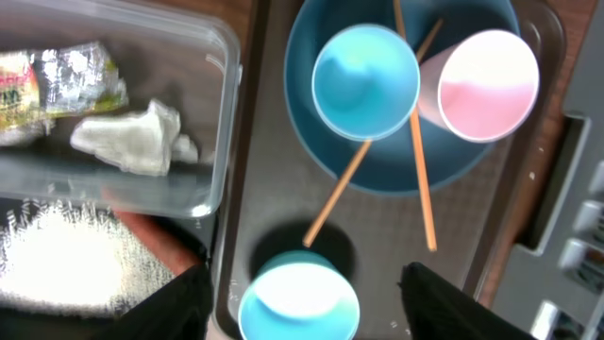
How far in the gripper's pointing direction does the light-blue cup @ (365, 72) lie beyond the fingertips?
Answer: About 0.228 m, forward only.
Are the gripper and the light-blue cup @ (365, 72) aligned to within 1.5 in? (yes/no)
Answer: no
